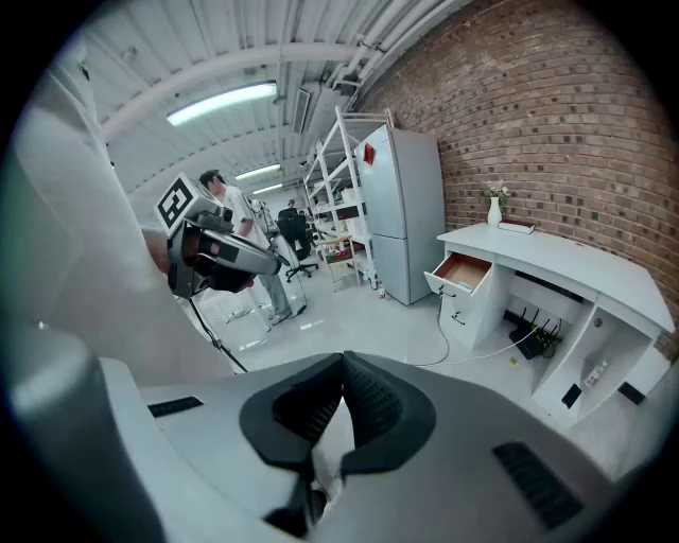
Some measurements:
What depth would a depth sensor at the camera report for the drawer at 465,273, in feet? Round it. Number only. 3
What depth would a depth sensor at the camera report for pixel 383,159, in feet? Round it. Number only. 4
What depth would a depth sensor at the camera report for pixel 221,161, in feet? Round it. Number only. 11
